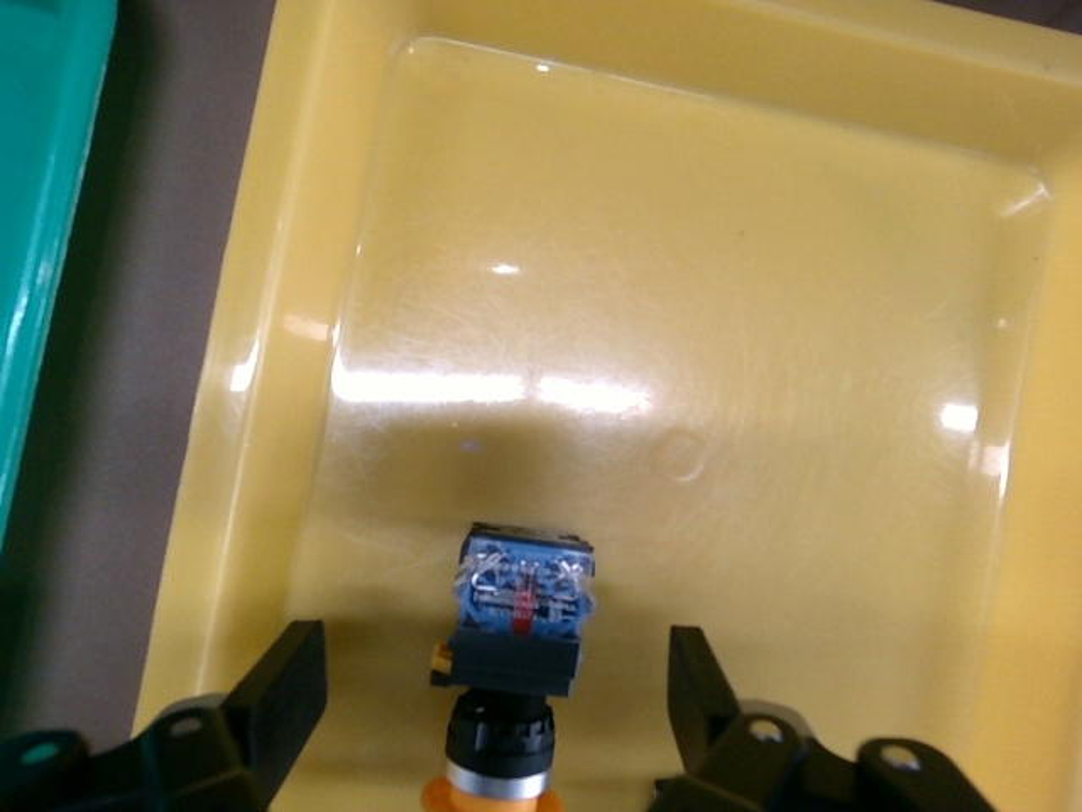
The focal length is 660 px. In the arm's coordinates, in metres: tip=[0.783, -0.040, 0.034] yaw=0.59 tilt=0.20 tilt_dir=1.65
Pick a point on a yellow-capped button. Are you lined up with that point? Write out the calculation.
Yellow-capped button: pixel (516, 635)
Going straight down, the gripper lands at: (501, 643)
Gap right in the picture ≈ 0.004 m
Gap up in the picture ≈ 0.002 m
Picture right, in the arm's axes = (cos(yaw), sin(yaw)) = (cos(0.59), sin(0.59)) = (0.831, 0.556)
Picture up, in the arm's axes = (-sin(yaw), cos(yaw)) = (-0.556, 0.831)
Move = gap right × picture right + gap up × picture up = 0.004 × (0.831, 0.556) + 0.002 × (-0.556, 0.831) = (0.002, 0.004) m
Goal = tip + move = (0.783, -0.040) + (0.002, 0.004) = (0.785, -0.036) m
Length of the move = √(0.002² + 0.004²) = 0.004 m
Lined up (within 0.02 m)? 0.004 < 0.02, so yes
